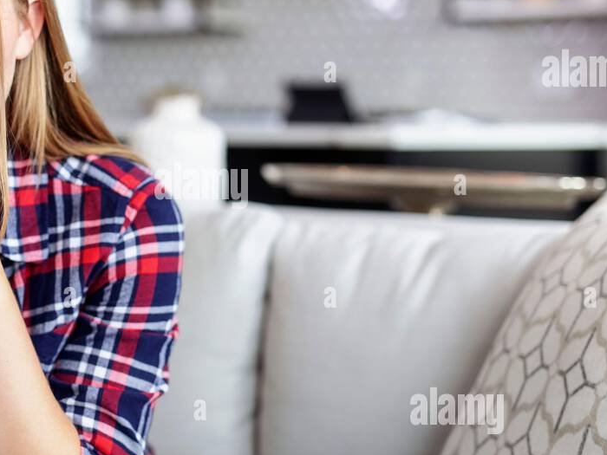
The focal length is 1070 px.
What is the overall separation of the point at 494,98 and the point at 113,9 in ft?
6.95

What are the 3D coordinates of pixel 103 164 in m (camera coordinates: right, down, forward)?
(-0.22, -0.07, 1.16)

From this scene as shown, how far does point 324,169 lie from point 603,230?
1.20m

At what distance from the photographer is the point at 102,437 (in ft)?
3.46

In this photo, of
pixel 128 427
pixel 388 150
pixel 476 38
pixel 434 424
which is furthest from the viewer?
pixel 476 38

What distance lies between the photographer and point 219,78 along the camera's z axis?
5830 mm

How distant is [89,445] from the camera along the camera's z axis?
3.40 feet

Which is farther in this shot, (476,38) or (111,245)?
(476,38)

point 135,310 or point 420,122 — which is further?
point 420,122

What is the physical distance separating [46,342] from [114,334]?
0.29ft

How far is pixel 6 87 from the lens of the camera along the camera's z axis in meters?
1.06

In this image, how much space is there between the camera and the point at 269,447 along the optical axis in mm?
1645

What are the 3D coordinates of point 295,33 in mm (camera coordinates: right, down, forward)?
(-45, -1025, 5642)

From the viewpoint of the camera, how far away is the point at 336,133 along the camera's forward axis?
161 inches

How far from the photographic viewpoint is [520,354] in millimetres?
1329

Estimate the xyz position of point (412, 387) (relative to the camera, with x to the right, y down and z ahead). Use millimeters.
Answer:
(154, 229, 1543)

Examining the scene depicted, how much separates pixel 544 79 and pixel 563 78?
9 cm

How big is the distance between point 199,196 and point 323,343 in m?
0.59

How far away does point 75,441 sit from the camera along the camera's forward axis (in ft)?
3.26

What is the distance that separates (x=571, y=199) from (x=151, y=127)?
833 millimetres

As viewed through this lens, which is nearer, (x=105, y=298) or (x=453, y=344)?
(x=105, y=298)

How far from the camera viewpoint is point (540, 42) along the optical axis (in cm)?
513

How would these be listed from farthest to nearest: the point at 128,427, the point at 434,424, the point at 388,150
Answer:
the point at 388,150
the point at 434,424
the point at 128,427
